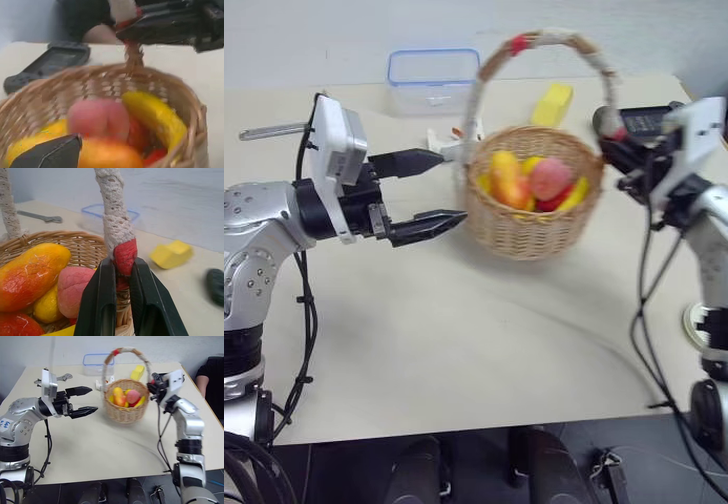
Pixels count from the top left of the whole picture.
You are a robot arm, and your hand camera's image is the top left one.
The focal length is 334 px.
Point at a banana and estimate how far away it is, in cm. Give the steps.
Position in the image: (152, 117)
Edges: (144, 126), (166, 104)
Span in the image = sqrt((166 - 144)^2 + (126 - 104)^2) = 31 px
Physical span ≈ 2.9 cm
Depth = focal length * physical span / span in the image = 334 * 2.9 / 31 = 31.2 cm
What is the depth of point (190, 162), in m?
0.221
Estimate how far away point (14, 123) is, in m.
0.314
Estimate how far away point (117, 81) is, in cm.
35.0
